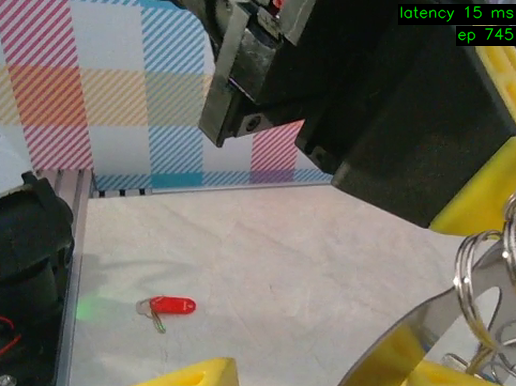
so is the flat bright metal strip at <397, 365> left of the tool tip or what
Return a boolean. False
